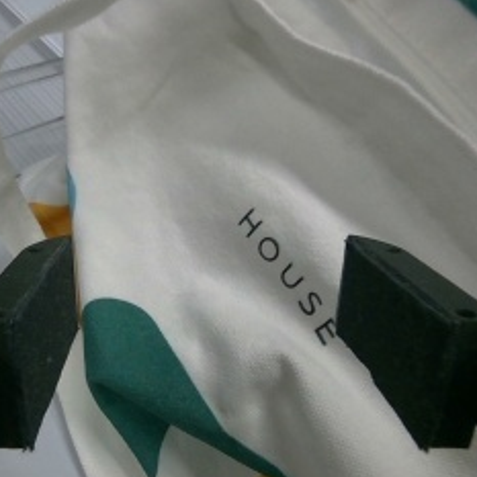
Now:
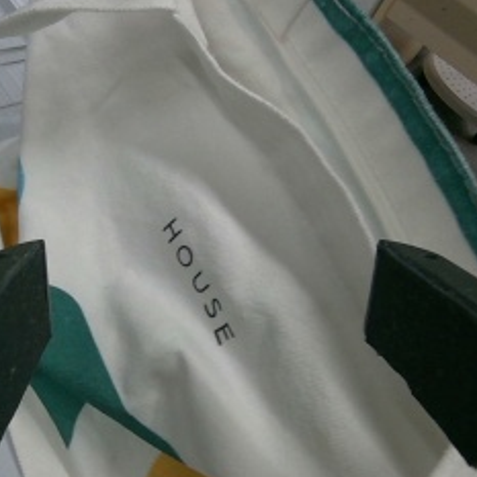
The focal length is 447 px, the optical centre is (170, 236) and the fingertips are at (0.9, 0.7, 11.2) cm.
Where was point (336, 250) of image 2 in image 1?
[455, 218]
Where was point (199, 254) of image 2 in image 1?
[287, 244]
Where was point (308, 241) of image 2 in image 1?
[414, 214]
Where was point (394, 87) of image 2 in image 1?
out of view
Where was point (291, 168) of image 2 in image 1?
[387, 133]
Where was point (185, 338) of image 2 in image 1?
[284, 341]
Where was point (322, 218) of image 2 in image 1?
[434, 182]
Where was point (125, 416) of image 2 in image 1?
[223, 438]
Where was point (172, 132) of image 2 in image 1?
[236, 117]
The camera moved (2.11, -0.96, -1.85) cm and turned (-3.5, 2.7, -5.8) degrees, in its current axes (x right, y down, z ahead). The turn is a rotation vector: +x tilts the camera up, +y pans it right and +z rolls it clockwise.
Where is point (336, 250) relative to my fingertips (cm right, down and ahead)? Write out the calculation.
Match in image 1: (455, 218)
Lens distortion: small
Without the rotation = (455, 218) rotated by (3.5, -2.7, 5.8) degrees = (429, 219)
Parallax in x = 429 − 336 = 93 px
Pixels from centre = 429 − 170 = 259 px
Depth = (focal length × move right − pixels from centre × move ahead) ÷ parallax = (447 × 2.11 − 259 × (-1.85)) ÷ 93 = (943.17 − (-479.15)) ÷ 93 = 1422.32 ÷ 93 = 15.3 cm
Right of the camera = (x − centre x) × depth ÷ focal length = (336 − 170) × 15.3 ÷ 447 = 5.7 cm
Down from the camera = (y − centre y) × depth ÷ focal length = (250 − 236) × 15.3 ÷ 447 = 0.5 cm
From the fingertips = (right, down, depth) − fingertips = (5.7, 0.5, 15.3) − (0.9, 0.7, 11.2) = (4.8, -0.2, 4.1) cm
Would closing now pinch that exact spot? no
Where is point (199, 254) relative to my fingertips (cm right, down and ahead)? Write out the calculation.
Match in image 1: (287, 244)
Lens distortion: small
Without the rotation = (287, 244) rotated by (3.5, -2.7, 5.8) degrees = (265, 227)
Parallax in x = 265 − 199 = 66 px
Pixels from centre = 265 − 170 = 95 px
Depth = (focal length × move right − pixels from centre × move ahead) ÷ parallax = (447 × 2.11 − 95 × (-1.85)) ÷ 66 = (943.17 − (-175.75)) ÷ 66 = 1118.92 ÷ 66 = 17.0 cm
Right of the camera = (x − centre x) × depth ÷ focal length = (199 − 170) × 17.0 ÷ 447 = 1.1 cm
Down from the camera = (y − centre y) × depth ÷ focal length = (254 − 236) × 17.0 ÷ 447 = 0.7 cm
From the fingertips = (right, down, depth) − fingertips = (1.1, 0.7, 17.0) − (0.9, 0.7, 11.2) = (0.2, 0.0, 5.8) cm
Would closing now pinch that exact spot? no
